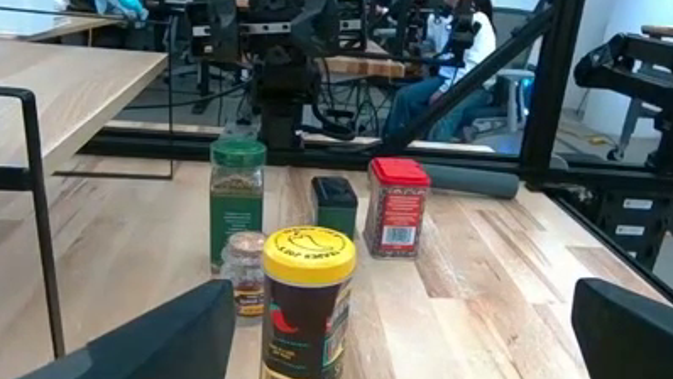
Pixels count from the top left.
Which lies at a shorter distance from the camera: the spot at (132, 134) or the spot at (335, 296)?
The spot at (335, 296)
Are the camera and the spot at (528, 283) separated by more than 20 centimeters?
Yes
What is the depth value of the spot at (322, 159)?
76.8 centimeters
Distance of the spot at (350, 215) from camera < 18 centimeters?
No
